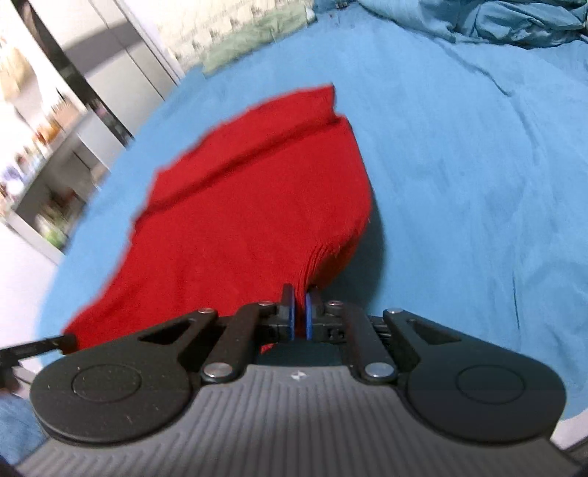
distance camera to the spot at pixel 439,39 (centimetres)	42
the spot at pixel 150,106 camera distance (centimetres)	150
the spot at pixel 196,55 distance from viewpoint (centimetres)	141
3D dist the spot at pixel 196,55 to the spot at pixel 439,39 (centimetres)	157
